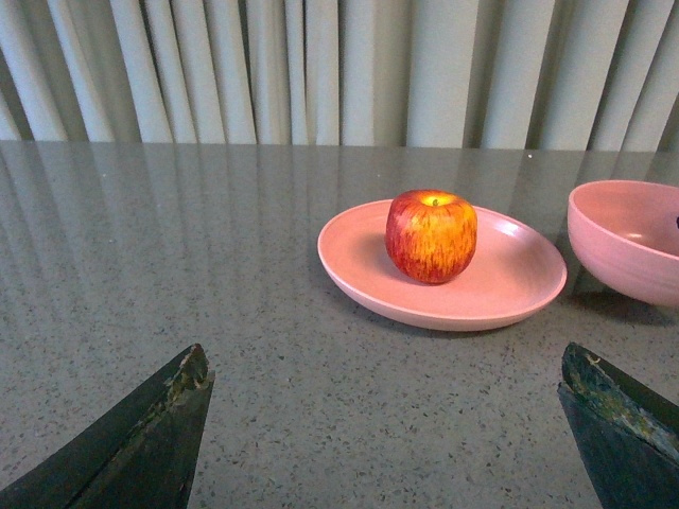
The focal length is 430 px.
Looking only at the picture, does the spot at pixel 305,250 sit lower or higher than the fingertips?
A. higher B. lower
A
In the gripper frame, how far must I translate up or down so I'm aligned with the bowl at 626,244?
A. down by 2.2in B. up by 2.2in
A
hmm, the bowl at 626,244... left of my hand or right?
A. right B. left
A
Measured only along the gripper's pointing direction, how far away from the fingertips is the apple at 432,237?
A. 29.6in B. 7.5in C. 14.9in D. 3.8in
B
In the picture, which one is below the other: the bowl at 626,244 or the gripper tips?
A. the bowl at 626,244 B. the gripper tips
B
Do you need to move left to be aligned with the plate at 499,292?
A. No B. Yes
A
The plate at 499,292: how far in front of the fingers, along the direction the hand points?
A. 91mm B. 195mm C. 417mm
B
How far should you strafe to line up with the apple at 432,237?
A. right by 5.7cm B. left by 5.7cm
A
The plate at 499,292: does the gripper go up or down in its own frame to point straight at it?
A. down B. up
A
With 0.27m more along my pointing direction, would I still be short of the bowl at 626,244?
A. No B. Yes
A
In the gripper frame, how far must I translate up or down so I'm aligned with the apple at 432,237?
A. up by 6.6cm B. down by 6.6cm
B
